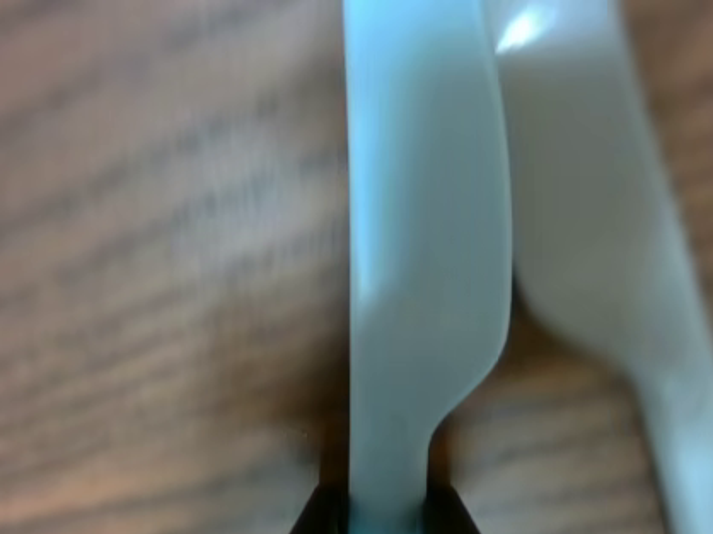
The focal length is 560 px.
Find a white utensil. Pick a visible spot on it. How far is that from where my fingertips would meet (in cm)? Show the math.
Where the fingertips would meet: pixel (382, 508), depth ≈ 9.5 cm
White utensil: pixel (602, 263), depth ≈ 8.0 cm
Forward = object depth - fingertip depth = 8.0 - 9.5 = -1.5 cm
Right of the fingertips ≈ 3.2 cm
Down from the fingertips ≈ -4.1 cm
Straight-line distance = sqrt(forward^2 + right^2 + down^2) = sqrt((-1.5)^2 + 3.2^2 + (-4.1)^2) = 5.4 cm
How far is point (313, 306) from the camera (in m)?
0.08
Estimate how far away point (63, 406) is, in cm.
8.9
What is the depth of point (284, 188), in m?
0.08
